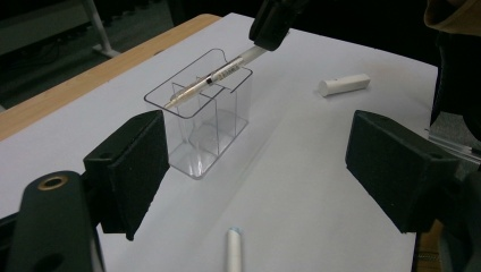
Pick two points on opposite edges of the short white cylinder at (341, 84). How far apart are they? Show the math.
Actual size ≈ 9.5 cm
Edge pixels: (318, 89), (370, 80)
Size in the image = √((370 − 318)² + (89 − 80)²) = 53 px
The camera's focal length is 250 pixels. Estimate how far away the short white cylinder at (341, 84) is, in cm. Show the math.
Depth = focal length × actual size / size in the image = 250 × 9.5 / 53 = 44.8 cm
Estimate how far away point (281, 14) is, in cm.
21.6
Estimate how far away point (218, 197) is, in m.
0.281
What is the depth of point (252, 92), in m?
0.424
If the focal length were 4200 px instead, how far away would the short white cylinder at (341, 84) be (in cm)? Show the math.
Depth = focal length × actual size / size in the image = 4200 × 9.5 / 53 = 752.8 cm
